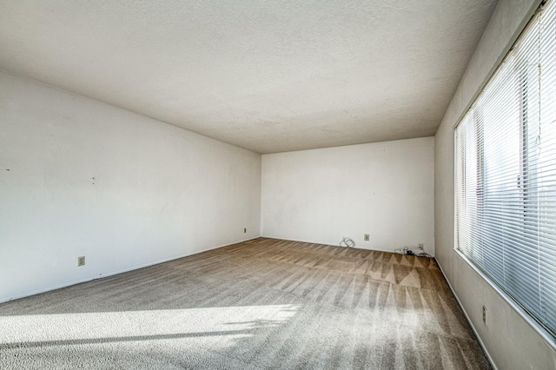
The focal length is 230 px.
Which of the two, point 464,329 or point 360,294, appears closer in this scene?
point 464,329

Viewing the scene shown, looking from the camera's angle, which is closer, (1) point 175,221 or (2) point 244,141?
(1) point 175,221

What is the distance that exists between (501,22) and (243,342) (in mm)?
2887

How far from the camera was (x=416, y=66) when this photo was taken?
227 centimetres

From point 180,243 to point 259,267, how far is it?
1.65m

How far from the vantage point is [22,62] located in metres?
2.35

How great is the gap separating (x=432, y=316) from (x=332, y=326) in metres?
1.06

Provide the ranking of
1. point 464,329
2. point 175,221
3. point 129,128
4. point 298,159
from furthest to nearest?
point 298,159
point 175,221
point 129,128
point 464,329

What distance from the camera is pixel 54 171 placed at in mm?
2906

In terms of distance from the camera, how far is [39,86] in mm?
2803

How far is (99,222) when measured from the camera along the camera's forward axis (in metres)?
3.29

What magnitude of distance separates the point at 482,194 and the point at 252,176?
16.7 feet

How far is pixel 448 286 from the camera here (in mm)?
3104

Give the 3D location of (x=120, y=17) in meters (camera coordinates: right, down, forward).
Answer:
(-1.15, -1.22, 1.70)

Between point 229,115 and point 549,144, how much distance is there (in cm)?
345

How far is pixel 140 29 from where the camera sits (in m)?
1.82

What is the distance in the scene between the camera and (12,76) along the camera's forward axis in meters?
2.61

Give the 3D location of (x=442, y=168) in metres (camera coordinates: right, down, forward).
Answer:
(2.56, -0.26, 3.63)

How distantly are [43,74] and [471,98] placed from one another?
14.5ft

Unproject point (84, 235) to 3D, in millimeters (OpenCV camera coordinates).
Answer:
(-2600, 684, 3148)

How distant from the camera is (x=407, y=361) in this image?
5.52 feet

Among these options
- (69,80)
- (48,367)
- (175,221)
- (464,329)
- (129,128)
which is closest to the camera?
(48,367)

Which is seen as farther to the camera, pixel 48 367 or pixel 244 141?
pixel 244 141
